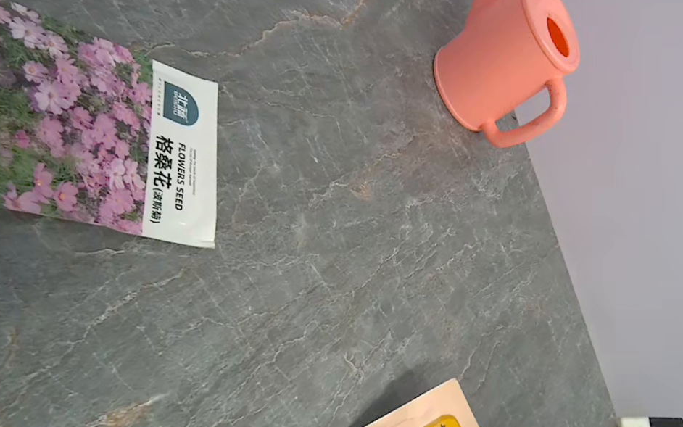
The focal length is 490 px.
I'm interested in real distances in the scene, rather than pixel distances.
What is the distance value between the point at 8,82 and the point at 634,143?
0.614 m

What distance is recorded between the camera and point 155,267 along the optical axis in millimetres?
293

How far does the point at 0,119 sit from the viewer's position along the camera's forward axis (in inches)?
10.84

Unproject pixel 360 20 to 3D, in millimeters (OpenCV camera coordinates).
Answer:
(22, -168, 498)

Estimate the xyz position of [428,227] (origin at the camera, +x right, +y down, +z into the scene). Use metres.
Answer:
(0.083, 0.014, 0.453)

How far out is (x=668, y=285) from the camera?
1.858 ft

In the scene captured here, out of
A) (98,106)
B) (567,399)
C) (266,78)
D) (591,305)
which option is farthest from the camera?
(591,305)

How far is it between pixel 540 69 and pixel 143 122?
353 millimetres

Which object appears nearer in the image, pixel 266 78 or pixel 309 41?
pixel 266 78

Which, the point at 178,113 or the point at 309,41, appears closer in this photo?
the point at 178,113

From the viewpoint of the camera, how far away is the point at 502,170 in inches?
22.47

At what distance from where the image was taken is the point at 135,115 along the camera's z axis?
31.6cm

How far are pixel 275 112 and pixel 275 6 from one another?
9.4 cm

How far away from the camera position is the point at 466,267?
0.470m

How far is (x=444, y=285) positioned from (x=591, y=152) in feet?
1.066

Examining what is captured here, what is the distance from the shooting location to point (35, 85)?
29.0cm

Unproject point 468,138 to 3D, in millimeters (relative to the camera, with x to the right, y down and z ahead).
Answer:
(144, -74, 548)

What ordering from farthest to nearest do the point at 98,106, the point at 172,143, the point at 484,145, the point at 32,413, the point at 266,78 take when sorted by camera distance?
the point at 484,145 → the point at 266,78 → the point at 172,143 → the point at 98,106 → the point at 32,413

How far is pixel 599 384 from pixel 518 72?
1.171 ft

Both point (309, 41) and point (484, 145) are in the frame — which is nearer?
point (309, 41)

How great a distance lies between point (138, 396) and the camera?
0.262m

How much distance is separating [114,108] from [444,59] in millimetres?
346

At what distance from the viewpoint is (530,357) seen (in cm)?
48.2
